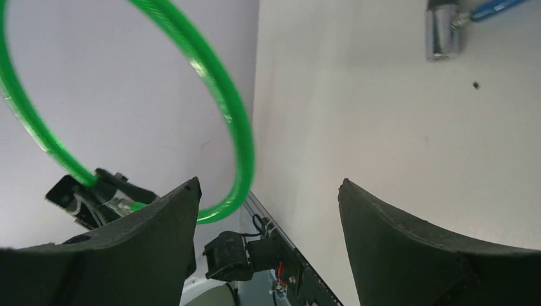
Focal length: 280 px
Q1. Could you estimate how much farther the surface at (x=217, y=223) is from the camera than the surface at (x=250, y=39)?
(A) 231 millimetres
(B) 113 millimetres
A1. (B) 113 millimetres

